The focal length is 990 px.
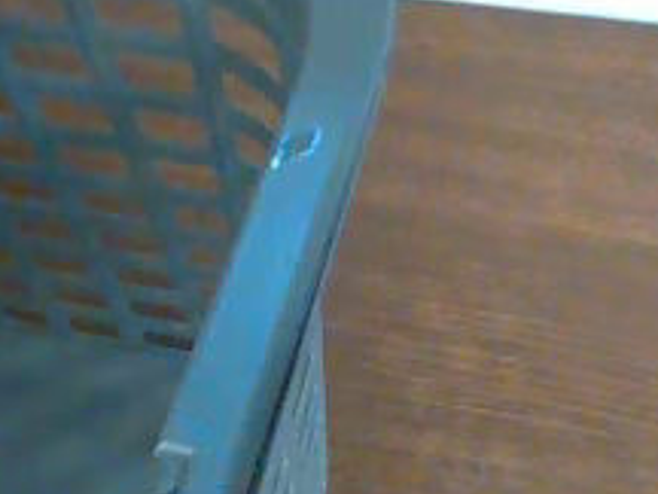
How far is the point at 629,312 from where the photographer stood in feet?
1.546

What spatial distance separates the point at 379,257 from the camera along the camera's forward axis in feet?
1.665

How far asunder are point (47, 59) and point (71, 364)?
0.179 m

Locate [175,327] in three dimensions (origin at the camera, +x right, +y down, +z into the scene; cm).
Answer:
(-6.8, 3.6, 44.1)

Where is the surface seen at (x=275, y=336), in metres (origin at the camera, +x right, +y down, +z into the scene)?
(-0.009, 0.016, 0.170)

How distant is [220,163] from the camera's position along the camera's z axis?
12.90 inches

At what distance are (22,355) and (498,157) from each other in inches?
10.34

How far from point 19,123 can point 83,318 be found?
0.130 metres

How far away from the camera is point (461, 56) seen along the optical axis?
576mm

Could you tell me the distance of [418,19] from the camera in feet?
1.953

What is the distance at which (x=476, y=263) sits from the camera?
49.8 centimetres

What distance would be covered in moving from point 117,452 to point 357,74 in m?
0.288

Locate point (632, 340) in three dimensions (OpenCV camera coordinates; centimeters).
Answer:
(14.4, 4.4, 46.3)

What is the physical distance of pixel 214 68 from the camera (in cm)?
29.1

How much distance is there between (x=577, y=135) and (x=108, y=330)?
26.5 cm

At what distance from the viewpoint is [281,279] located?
0.175 m

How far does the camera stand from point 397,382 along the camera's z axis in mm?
466
